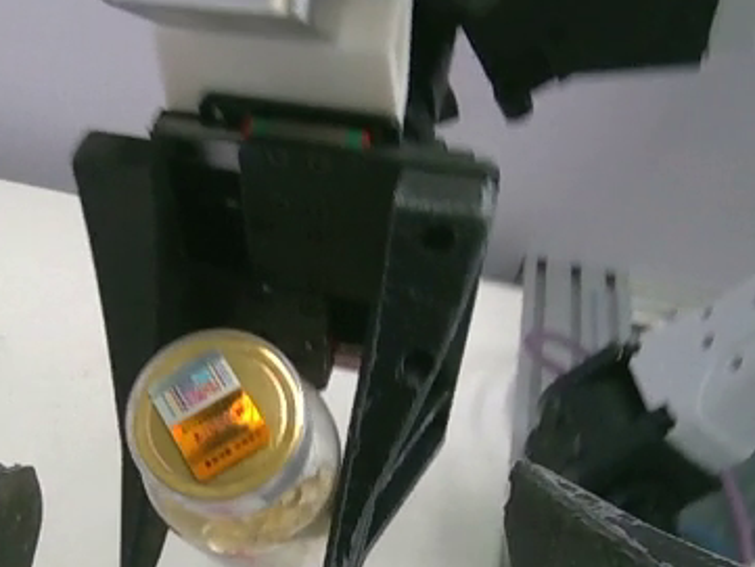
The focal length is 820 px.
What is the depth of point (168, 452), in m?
0.175
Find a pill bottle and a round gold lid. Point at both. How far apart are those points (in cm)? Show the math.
Pill bottle: pixel (231, 438), depth ≈ 17.2 cm
Round gold lid: pixel (258, 365), depth ≈ 18.0 cm
Offset in the image plane ≈ 1.6 cm
Depth offset = 18.0 - 17.2 = 0.8 cm
Straight-line distance = √(offset in the image plane² + depth offset²) = √(1.6² + 0.8²) = 1.8 cm
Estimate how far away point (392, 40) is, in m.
0.178
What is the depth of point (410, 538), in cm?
50.4
